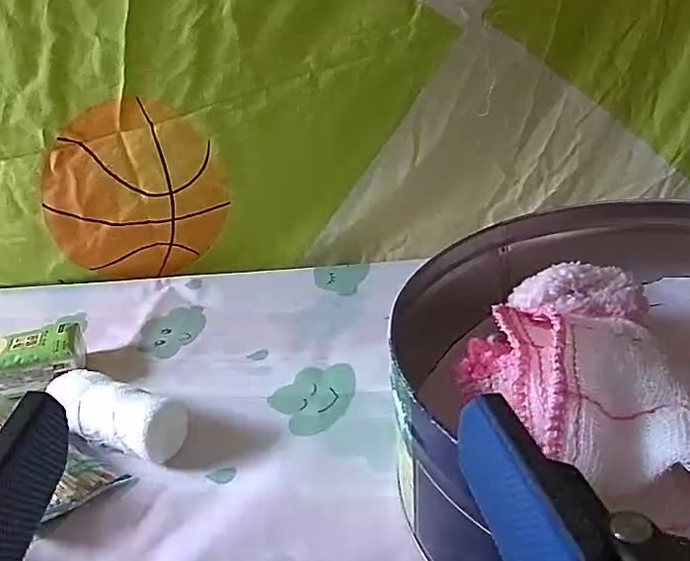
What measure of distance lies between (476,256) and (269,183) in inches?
6.65

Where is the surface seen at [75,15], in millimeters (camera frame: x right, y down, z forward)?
(-179, -179, 352)

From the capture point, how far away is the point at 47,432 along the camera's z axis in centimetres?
9.9

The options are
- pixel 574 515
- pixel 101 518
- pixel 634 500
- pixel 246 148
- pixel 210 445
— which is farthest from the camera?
pixel 246 148

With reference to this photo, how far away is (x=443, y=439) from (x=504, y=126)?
0.973 feet

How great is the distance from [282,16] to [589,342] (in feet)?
0.892

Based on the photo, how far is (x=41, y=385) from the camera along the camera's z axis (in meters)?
0.329

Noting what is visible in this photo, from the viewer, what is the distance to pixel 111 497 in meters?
0.252

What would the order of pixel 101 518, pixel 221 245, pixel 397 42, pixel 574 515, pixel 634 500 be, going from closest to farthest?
1. pixel 574 515
2. pixel 634 500
3. pixel 101 518
4. pixel 397 42
5. pixel 221 245

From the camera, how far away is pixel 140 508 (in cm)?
24.6

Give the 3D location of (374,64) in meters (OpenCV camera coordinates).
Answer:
(0.022, -0.140, 0.379)

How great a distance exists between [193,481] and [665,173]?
393mm

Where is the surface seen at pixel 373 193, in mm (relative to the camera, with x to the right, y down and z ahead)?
(21, -63, 436)

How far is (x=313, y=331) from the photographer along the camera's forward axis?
0.383 metres

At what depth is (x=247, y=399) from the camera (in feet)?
1.054

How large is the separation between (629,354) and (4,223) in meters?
0.441

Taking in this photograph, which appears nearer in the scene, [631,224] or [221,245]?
[631,224]

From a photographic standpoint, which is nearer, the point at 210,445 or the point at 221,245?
the point at 210,445

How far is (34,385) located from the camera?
32.8 centimetres

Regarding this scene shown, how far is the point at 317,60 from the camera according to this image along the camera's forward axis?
1.229 ft

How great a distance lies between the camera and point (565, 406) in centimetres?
18.2

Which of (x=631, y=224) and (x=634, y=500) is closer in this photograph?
(x=634, y=500)

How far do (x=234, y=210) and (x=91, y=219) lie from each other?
11.0cm
